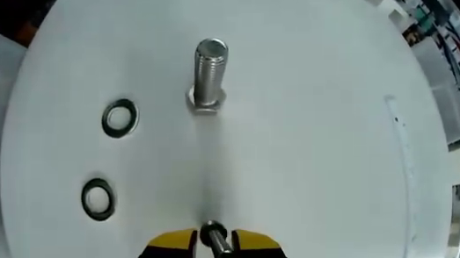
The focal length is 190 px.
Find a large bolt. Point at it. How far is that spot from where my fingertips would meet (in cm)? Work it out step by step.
Where the fingertips would meet: at (212, 234), depth ≈ 12.5 cm
Large bolt: at (208, 75), depth ≈ 10.7 cm
Forward = object depth - fingertip depth = 10.7 - 12.5 = -1.8 cm
Right of the fingertips ≈ -0.3 cm
Down from the fingertips ≈ -10.7 cm
Distance = √(forward² + right² + down²) = √((-1.8)² + (-0.3)² + (-10.7)²) = 10.9 cm
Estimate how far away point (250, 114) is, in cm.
15.7
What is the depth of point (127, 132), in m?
0.145
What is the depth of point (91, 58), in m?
0.162
